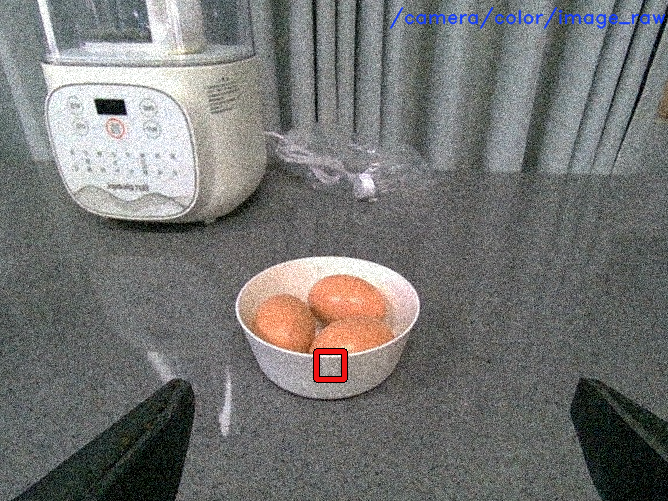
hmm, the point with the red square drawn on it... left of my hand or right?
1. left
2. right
1.
